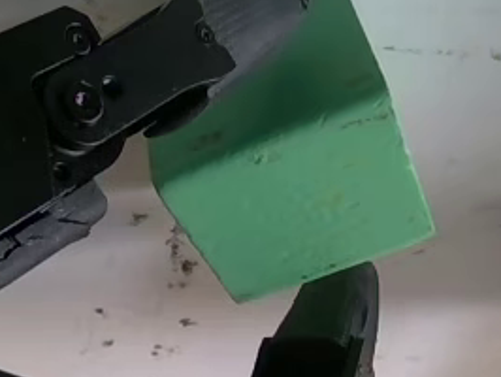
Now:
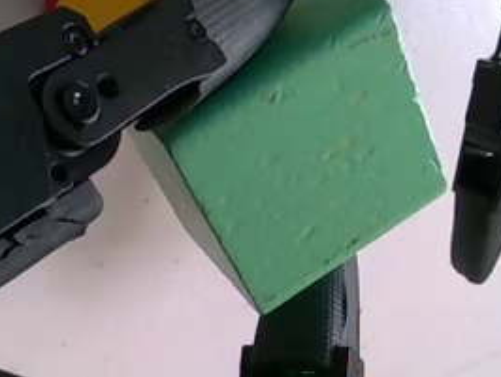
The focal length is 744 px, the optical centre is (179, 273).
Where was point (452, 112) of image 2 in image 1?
out of view
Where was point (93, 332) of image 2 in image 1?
out of view
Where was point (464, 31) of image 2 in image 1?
out of view
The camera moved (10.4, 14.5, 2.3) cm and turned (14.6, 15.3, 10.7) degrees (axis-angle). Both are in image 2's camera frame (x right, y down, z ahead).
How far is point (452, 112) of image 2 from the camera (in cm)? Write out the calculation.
In image 1: out of view, so can't triangulate
Estimated depth ≈ 33.4 cm
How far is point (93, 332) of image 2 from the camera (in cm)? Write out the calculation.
In image 1: out of view, so can't triangulate
Estimated depth ≈ 33.6 cm
